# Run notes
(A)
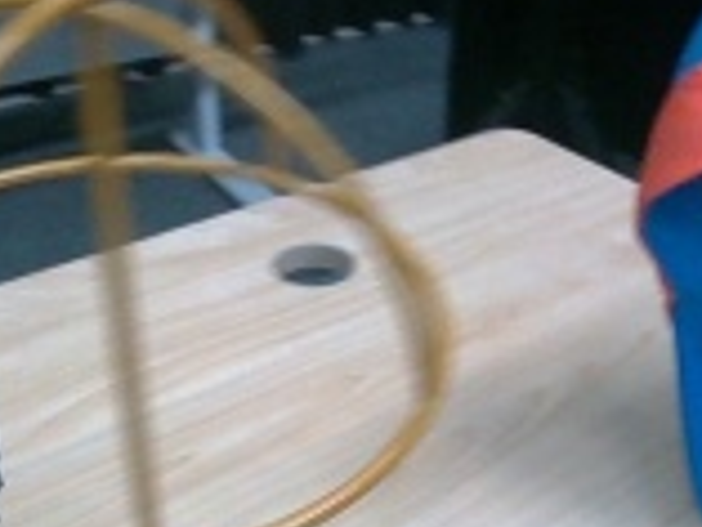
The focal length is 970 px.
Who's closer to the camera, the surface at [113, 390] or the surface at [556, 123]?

The surface at [113, 390].

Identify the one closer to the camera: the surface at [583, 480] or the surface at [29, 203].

The surface at [583, 480].

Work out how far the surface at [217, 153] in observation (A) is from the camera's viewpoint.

2.04 meters.

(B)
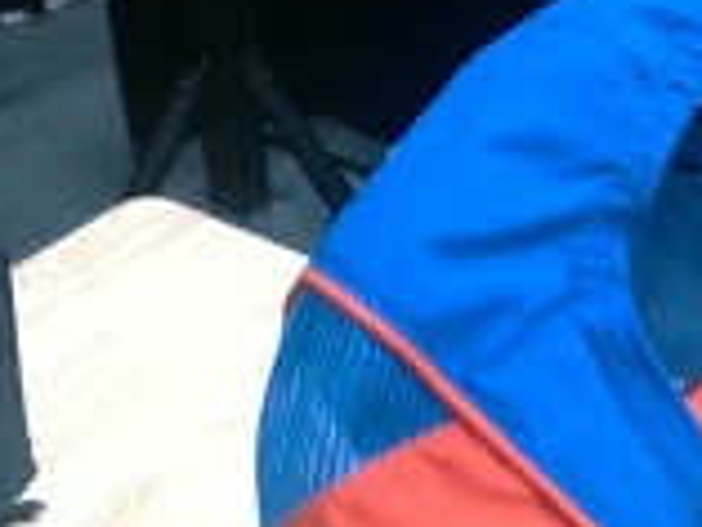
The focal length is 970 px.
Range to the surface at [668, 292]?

0.17 meters.

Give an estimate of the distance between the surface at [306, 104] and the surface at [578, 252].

1.71 meters.

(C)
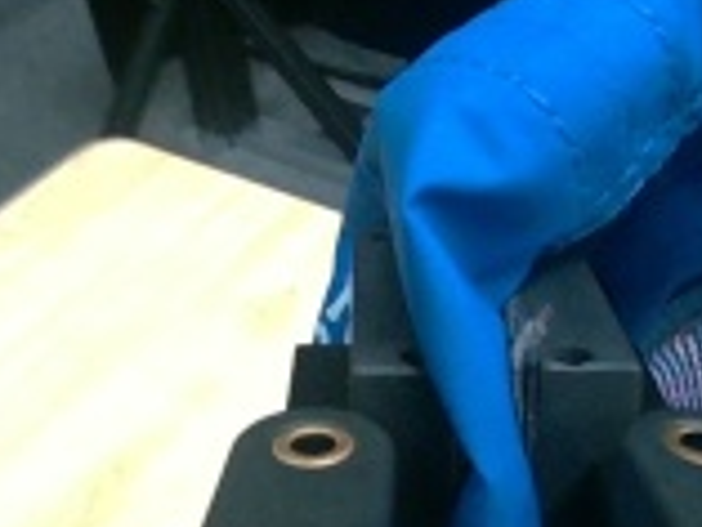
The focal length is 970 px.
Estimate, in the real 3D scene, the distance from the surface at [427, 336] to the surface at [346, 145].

1.48 meters.

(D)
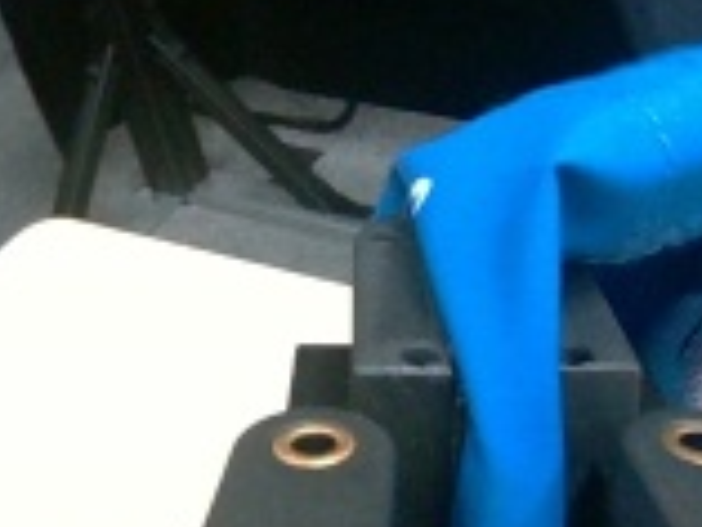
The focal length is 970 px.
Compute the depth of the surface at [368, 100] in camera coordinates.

1.70 meters.

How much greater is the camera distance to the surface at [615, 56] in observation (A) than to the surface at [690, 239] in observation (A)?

1.42 meters.

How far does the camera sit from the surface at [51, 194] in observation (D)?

1.77 meters.

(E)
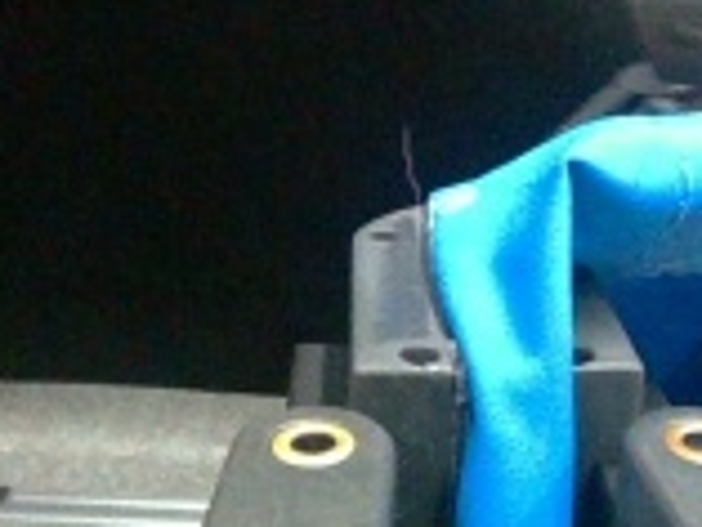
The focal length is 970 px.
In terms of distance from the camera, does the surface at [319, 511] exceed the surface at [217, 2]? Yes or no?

No.

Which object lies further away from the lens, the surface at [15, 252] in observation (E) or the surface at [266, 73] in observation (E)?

The surface at [15, 252] in observation (E).

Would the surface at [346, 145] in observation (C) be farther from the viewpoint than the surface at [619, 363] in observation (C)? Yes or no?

Yes.

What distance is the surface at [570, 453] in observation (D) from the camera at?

0.08 meters.

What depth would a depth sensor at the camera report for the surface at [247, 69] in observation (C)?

1.65 meters.

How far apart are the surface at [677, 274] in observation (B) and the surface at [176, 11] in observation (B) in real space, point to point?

1.44 meters.

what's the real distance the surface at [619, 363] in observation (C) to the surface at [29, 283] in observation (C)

0.47 meters.

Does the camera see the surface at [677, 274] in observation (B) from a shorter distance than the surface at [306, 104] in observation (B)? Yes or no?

Yes.

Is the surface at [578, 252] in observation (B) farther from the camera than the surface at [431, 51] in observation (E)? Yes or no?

No.

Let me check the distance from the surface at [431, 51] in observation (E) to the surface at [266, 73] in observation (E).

0.22 meters.

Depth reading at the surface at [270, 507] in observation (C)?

0.07 meters.

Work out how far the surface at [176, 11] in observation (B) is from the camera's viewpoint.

1.52 meters.

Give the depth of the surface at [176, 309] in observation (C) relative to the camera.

0.48 meters.

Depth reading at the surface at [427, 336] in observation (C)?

0.08 meters.

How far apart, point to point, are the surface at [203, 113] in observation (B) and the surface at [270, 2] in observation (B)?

0.23 meters.

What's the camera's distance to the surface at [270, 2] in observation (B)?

1.67 meters.

